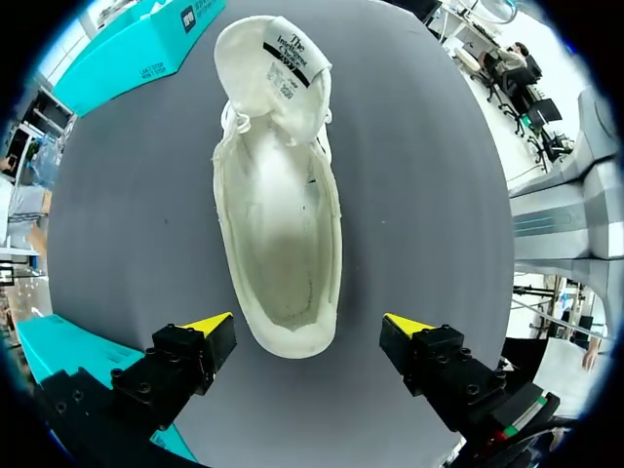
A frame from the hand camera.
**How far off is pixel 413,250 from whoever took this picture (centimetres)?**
23.0

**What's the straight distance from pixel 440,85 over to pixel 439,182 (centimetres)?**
26.2

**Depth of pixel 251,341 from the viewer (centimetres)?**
19.5

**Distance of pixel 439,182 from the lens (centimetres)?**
24.5

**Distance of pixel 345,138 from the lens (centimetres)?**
22.8

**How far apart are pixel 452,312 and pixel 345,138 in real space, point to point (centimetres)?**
28.4

